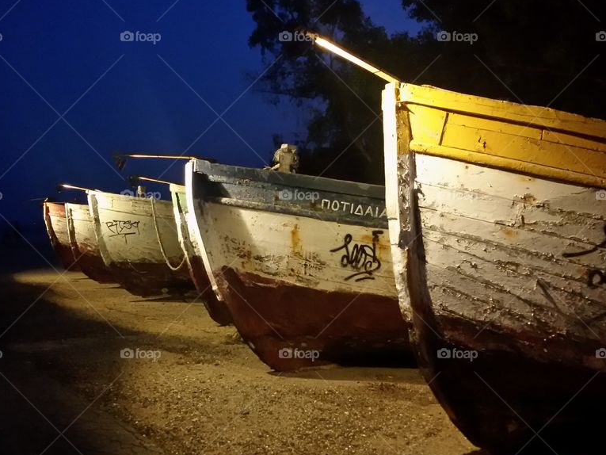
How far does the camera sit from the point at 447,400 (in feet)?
13.4

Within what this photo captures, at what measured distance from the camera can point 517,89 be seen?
10.6 meters

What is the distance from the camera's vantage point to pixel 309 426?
469 cm

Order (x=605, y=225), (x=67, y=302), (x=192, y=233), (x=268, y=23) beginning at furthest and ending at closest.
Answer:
1. (x=268, y=23)
2. (x=67, y=302)
3. (x=192, y=233)
4. (x=605, y=225)

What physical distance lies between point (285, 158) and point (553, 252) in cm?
443

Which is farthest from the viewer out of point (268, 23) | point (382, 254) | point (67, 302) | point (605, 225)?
point (268, 23)

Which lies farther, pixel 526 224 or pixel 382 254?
pixel 382 254

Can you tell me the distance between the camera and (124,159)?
30.0 feet

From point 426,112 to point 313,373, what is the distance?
3779 millimetres

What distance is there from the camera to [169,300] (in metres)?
13.9

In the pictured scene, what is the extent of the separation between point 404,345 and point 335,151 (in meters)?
13.3

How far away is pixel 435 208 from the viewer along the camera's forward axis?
401cm

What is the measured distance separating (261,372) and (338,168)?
13.2 metres

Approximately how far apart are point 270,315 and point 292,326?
12.3 inches

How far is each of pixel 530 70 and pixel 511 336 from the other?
675cm

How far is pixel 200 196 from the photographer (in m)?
6.85

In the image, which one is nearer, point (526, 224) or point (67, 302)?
point (526, 224)

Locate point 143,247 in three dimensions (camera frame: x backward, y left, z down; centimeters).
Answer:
(-1363, 401, 51)

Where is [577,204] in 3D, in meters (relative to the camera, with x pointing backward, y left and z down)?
(-3.72, -1.83, -0.15)

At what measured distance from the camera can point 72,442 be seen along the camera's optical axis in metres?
4.28

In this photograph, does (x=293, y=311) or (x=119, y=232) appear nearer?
(x=293, y=311)

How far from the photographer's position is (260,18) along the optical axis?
20957 millimetres

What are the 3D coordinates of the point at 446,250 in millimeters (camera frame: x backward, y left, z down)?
(-4005, -1039, 165)
